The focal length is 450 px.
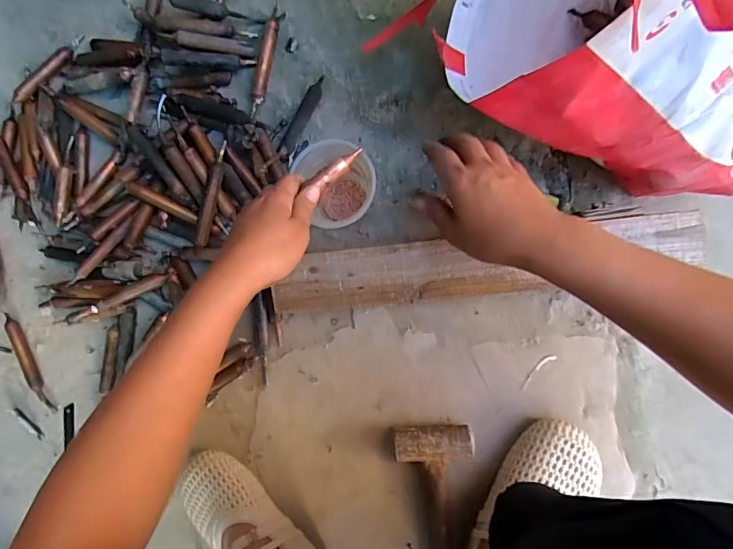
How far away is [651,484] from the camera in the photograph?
60.1 cm

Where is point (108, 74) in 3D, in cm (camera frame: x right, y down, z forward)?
(-34.0, -26.3, 56.0)

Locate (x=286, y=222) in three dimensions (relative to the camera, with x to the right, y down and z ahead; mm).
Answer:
(-67, -42, 363)

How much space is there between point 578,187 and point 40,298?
74.9cm

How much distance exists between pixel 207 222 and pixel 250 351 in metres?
0.179

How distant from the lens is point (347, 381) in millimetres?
576

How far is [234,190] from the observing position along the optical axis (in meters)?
0.565

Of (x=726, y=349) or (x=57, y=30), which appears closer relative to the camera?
(x=726, y=349)

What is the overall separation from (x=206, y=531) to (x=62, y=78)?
640mm

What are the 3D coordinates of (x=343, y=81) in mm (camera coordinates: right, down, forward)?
(-31, -249, 583)

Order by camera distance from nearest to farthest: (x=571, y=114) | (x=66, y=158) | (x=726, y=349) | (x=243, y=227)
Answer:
(x=726, y=349) → (x=243, y=227) → (x=571, y=114) → (x=66, y=158)

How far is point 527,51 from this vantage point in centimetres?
51.7

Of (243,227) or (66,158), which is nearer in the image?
(243,227)

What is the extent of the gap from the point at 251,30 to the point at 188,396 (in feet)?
1.623

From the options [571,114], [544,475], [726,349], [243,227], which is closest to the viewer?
[726,349]

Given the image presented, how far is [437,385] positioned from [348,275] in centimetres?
18.1

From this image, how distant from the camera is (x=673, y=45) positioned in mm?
367

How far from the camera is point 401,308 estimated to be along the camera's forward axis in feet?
1.905

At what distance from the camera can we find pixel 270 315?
22.97 inches

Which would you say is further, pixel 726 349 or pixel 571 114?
pixel 571 114

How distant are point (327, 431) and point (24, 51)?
678 mm

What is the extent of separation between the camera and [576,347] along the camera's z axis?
22.65 inches

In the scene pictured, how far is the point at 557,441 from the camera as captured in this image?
0.536 metres
